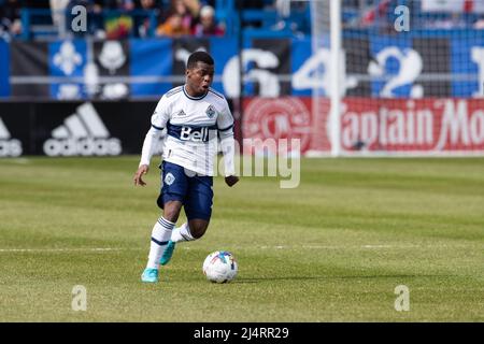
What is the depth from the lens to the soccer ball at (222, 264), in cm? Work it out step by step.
Edge pixels: (202, 266), (237, 266)
Actual size across the view ≈ 29.8 cm
Size in the image = 237 - 202 = 35 px
Focal length ≈ 1350 px
Depth = focal length * actual size / size in the image = 1350 * 29.8 / 35 = 1149.4 cm
